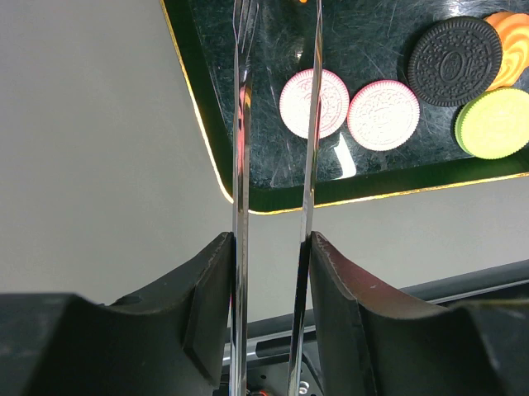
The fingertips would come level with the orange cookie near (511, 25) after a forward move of 0.103 m.
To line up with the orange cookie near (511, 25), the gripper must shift right.
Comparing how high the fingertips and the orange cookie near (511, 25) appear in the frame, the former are lower.
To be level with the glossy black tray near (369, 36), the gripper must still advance 0.119 m.
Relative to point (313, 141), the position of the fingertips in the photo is lower.
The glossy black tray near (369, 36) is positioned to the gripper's right.
